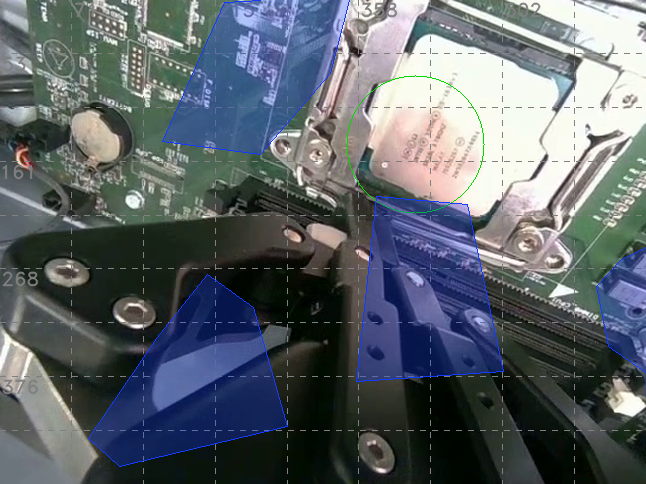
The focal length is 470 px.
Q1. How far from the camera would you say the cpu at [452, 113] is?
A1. 12.7 cm

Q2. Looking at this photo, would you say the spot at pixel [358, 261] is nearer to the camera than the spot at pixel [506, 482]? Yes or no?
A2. No

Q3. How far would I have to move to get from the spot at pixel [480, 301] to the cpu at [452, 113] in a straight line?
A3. 6.5 cm

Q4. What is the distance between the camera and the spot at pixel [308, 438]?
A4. 7.1 cm

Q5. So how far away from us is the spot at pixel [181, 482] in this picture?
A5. 5.7 cm

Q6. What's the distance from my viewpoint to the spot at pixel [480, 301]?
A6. 15.8 cm

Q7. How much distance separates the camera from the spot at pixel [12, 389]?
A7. 7.5 cm

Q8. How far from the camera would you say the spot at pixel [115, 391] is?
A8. 7.1 cm

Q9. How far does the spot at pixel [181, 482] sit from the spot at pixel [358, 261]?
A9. 7.5 cm

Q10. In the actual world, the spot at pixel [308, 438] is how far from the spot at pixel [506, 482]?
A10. 3.0 cm

